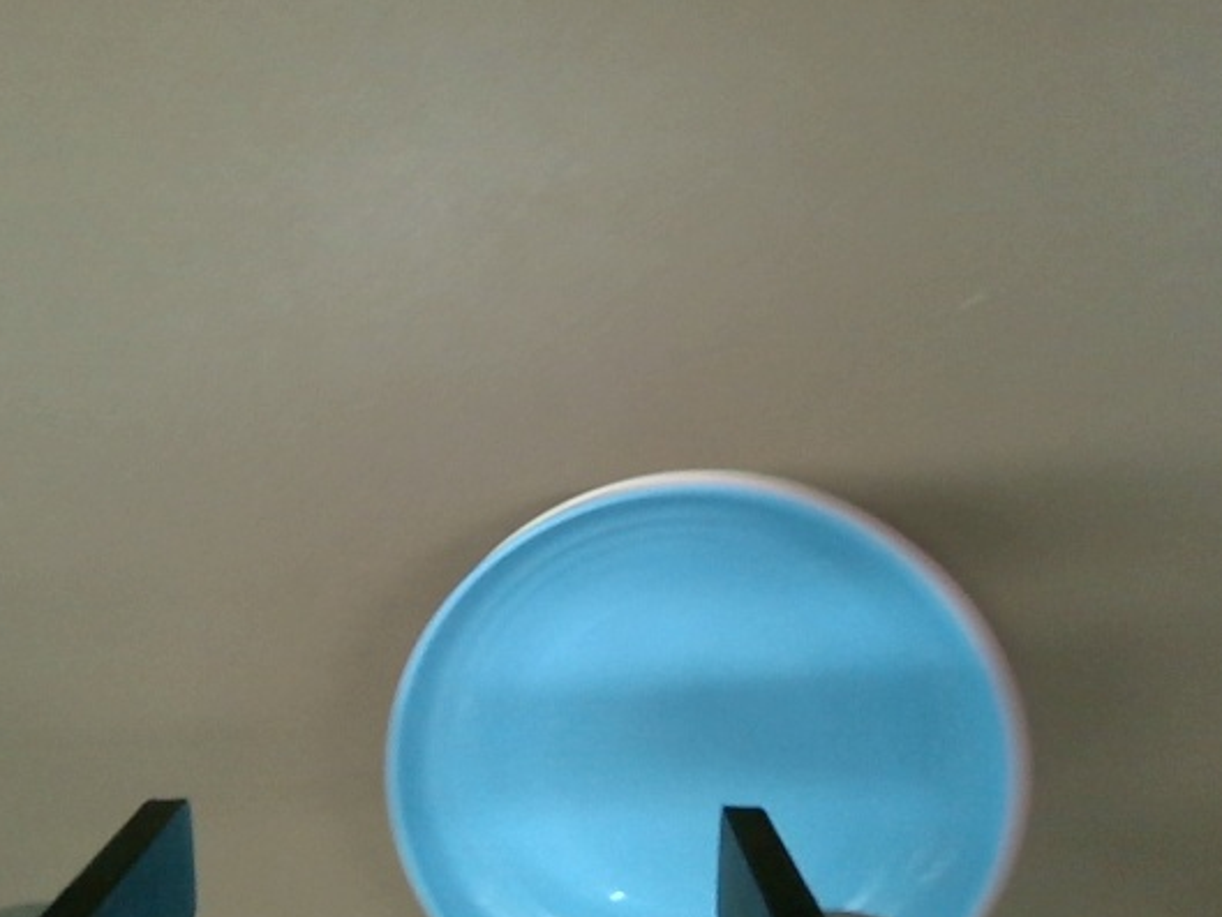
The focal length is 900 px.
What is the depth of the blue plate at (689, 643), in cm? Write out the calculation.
True size ≈ 21.5 cm
Opposite edges: (400, 856), (995, 645)
Size in pixels = √((995 - 400)² + (856 - 645)²) = 631 px
Distance = focal length · true size / size in pixels = 900 · 21.5 / 631 = 30.7 cm
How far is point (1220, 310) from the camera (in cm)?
27.7
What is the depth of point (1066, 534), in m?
0.295
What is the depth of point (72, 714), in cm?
36.7
